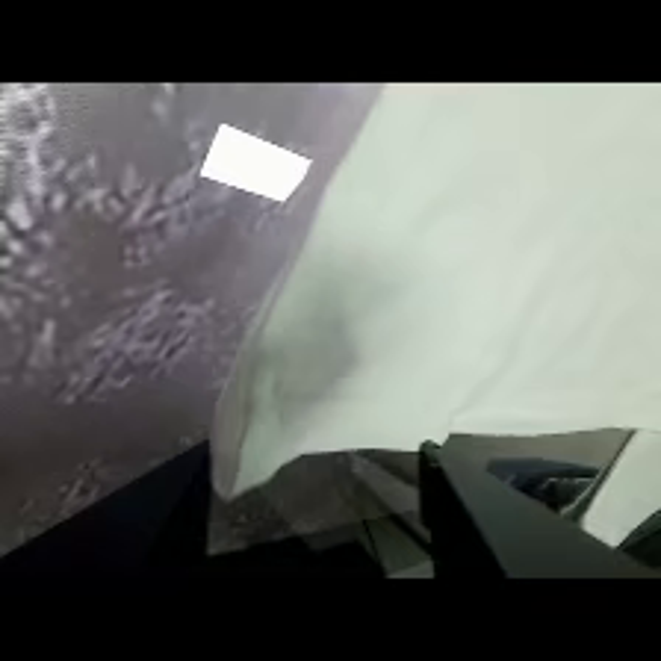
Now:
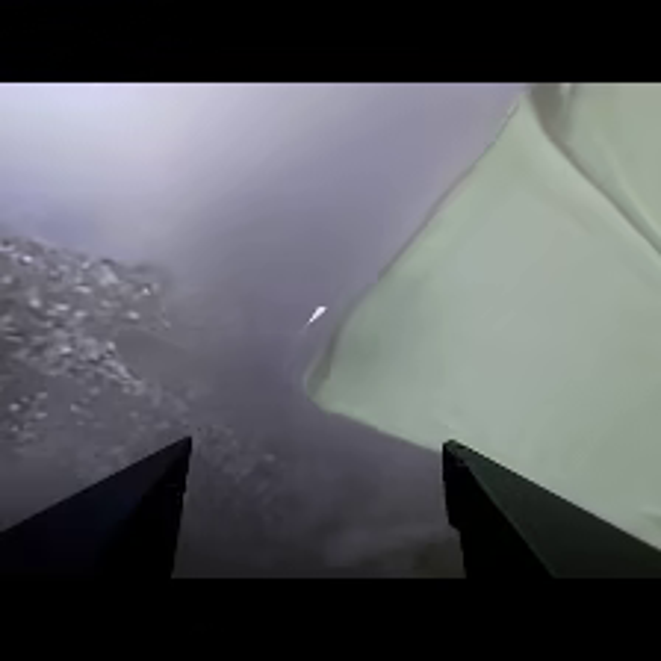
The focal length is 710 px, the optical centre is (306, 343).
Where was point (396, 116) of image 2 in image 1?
out of view
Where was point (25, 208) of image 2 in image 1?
out of view
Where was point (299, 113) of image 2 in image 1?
out of view
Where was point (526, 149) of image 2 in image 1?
out of view
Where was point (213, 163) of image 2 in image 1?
out of view
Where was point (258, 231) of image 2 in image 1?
out of view
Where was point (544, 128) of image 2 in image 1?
out of view
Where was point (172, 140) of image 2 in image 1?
out of view
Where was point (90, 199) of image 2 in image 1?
out of view
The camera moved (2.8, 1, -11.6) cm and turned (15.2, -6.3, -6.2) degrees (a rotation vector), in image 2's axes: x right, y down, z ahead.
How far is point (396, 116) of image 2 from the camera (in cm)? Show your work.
Match in image 1: out of view, so can't triangulate
Estimated depth ≈ 28.2 cm
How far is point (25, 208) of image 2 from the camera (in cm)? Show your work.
Match in image 1: out of view, so can't triangulate
Estimated depth ≈ 21.5 cm
